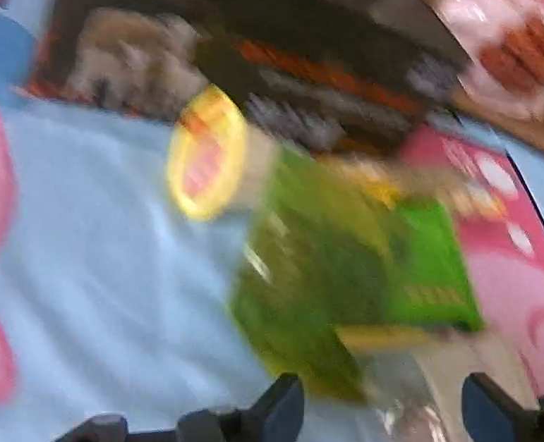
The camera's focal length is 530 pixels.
* **distance from the spot at pixel 340,175 to the yellow-lidded tub at 205,155 (centimeters):** 6
* **dark printed box position in the image:** 251,54
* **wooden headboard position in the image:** Not found
* **lens-to-spot at pixel 57,331 distance (centimeters):** 15
